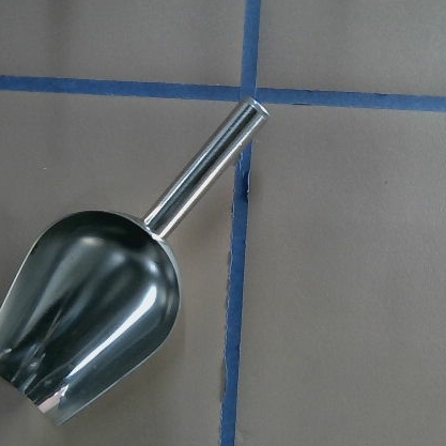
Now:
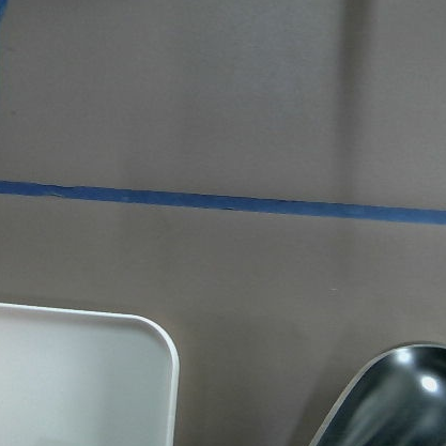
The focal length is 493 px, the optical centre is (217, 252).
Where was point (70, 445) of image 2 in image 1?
out of view
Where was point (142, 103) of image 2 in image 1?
out of view
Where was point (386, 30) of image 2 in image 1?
out of view
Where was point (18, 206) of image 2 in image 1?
out of view
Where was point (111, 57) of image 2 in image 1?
out of view
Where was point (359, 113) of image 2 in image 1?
out of view
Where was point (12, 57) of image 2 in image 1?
out of view
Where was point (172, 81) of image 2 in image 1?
out of view
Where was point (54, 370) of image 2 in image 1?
out of view
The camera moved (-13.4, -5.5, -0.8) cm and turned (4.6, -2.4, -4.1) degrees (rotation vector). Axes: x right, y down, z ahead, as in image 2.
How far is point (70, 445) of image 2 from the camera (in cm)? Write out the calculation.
Match in image 1: out of view, so can't triangulate
Estimated depth: about 35.3 cm
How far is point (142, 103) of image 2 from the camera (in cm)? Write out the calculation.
Match in image 1: out of view, so can't triangulate
Estimated depth: about 37.1 cm
